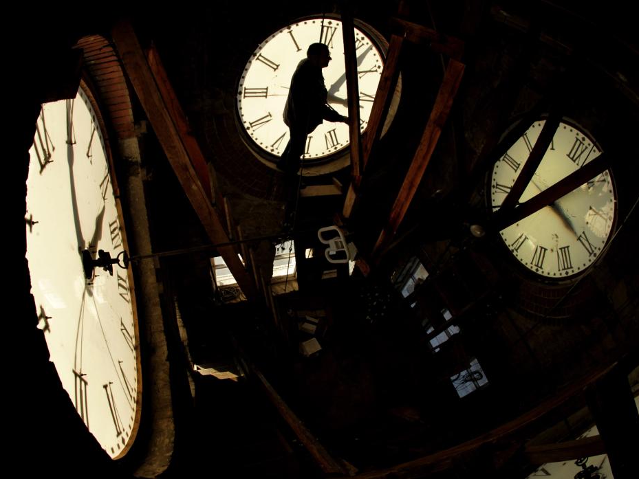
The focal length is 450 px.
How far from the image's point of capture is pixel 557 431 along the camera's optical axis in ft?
11.2

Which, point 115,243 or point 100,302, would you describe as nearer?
point 100,302

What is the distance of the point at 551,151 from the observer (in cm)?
355

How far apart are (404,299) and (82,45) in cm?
421

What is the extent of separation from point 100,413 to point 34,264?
76 cm

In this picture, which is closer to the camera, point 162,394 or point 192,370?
point 162,394

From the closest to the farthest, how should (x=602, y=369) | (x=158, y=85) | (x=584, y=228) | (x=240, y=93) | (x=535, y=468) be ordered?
(x=602, y=369), (x=535, y=468), (x=158, y=85), (x=584, y=228), (x=240, y=93)

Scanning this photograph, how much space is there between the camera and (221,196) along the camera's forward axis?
4.08 m

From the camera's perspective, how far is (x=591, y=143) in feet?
10.5

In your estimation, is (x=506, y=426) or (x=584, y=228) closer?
(x=506, y=426)

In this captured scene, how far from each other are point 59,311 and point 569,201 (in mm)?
3417

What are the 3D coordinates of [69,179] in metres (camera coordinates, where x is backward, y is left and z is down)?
(-1.83, 1.01, -0.24)

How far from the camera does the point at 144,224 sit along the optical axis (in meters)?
2.96

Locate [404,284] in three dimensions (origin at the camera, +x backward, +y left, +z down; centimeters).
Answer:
(-611, -115, 61)

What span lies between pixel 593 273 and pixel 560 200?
0.60m

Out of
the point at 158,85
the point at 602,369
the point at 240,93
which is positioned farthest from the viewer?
the point at 240,93

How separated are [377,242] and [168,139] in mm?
2173

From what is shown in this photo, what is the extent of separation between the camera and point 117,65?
2.74 m

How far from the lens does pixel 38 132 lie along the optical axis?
1.56 meters

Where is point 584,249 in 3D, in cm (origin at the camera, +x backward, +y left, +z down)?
(-342, -200, 8)

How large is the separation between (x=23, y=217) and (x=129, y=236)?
187 cm

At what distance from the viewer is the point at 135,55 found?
2513 millimetres

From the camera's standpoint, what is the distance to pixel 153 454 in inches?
100
